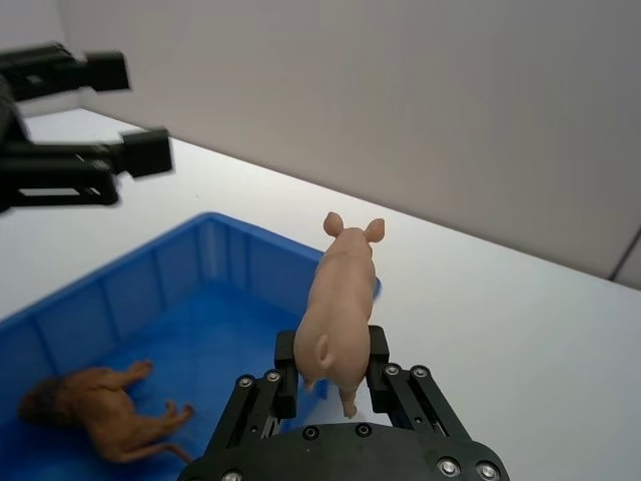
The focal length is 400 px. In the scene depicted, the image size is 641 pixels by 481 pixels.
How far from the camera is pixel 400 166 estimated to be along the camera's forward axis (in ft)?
1.78

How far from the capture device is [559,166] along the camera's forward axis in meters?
0.45

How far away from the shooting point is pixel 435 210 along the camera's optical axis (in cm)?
54.6

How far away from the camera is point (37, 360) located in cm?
25.3

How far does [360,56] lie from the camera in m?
0.50

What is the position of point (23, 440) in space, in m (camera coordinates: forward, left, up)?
(0.243, 0.183, -0.124)

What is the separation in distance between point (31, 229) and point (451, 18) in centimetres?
53.1

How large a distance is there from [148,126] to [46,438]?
626mm

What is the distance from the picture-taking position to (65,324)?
0.26 m

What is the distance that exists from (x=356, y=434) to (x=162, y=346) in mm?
247

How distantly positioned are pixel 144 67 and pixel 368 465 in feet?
2.48

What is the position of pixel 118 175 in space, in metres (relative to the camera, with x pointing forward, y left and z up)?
(0.164, 0.084, 0.027)

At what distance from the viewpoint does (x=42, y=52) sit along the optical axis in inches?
7.63

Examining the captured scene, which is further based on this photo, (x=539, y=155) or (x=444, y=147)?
(x=444, y=147)

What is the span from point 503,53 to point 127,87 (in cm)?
38.9

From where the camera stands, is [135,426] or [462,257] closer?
[135,426]

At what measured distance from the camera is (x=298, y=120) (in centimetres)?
58.7

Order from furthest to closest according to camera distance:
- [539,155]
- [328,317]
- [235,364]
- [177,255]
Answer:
[539,155]
[177,255]
[235,364]
[328,317]

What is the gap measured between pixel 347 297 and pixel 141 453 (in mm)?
162

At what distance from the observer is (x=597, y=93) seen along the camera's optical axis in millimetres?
402

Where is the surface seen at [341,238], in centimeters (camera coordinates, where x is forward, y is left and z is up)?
(18.9, -1.1, 0.1)

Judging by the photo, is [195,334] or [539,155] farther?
[539,155]

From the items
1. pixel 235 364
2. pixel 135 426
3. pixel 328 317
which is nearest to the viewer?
pixel 328 317
